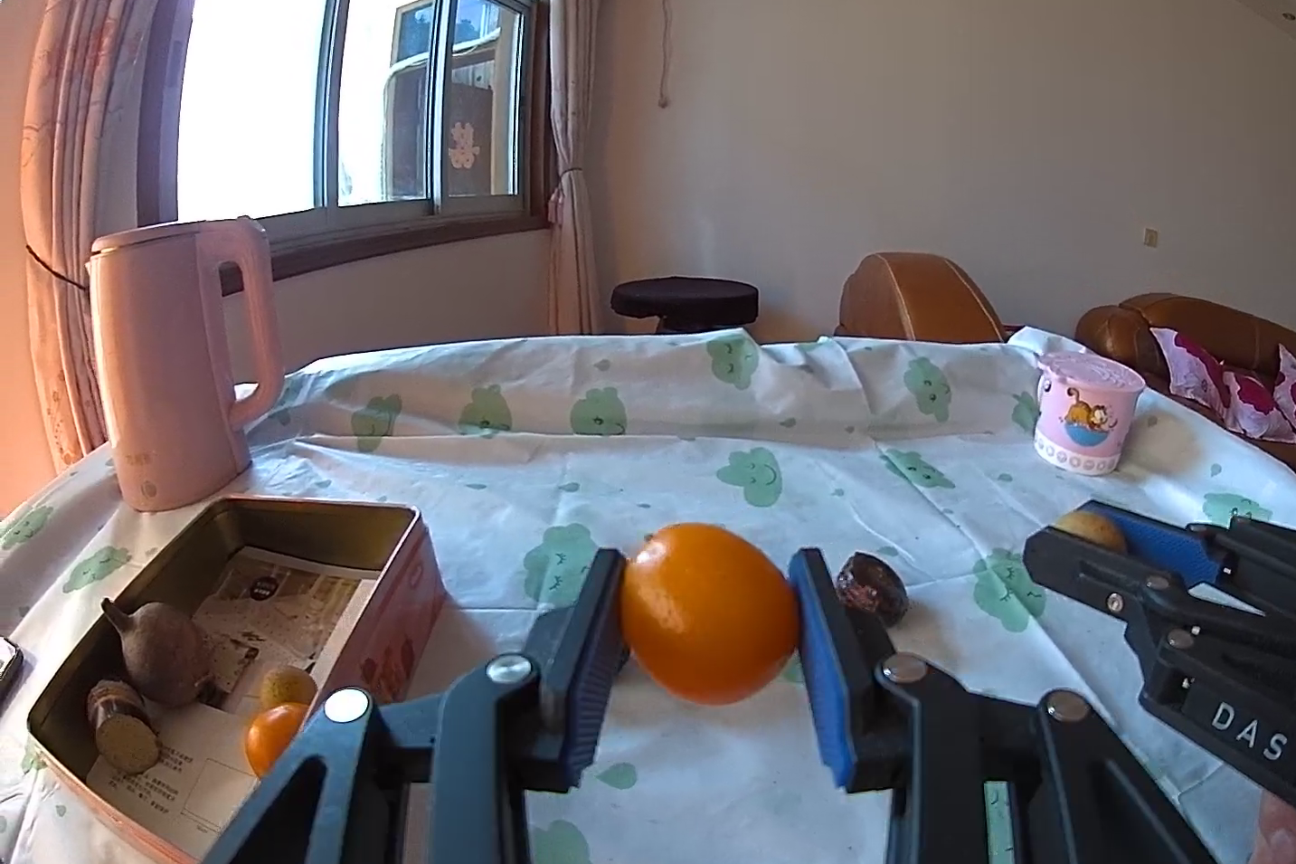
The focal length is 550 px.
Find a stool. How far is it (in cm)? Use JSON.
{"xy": [684, 304], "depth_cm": 206.7}
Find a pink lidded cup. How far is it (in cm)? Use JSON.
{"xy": [1085, 412], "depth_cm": 37.2}
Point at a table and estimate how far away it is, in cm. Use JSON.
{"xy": [632, 439], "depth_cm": 41.1}
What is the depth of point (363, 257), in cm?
124.9
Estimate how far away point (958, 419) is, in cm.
45.8
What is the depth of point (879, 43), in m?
1.995
